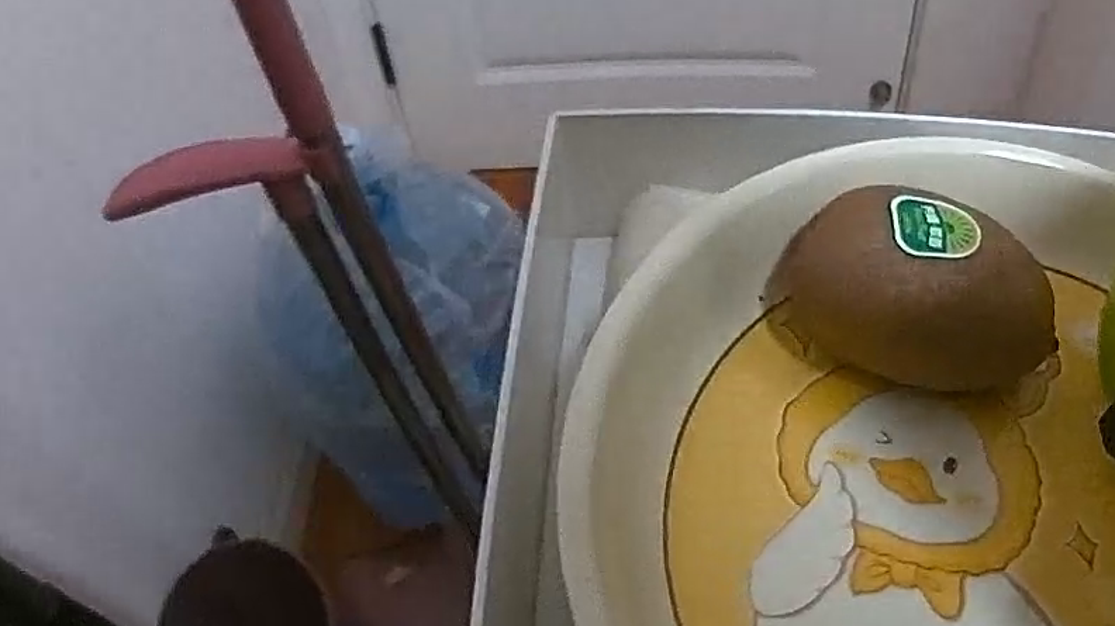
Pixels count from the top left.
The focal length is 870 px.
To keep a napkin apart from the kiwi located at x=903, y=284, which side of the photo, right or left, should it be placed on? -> left
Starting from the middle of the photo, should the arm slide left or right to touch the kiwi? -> right
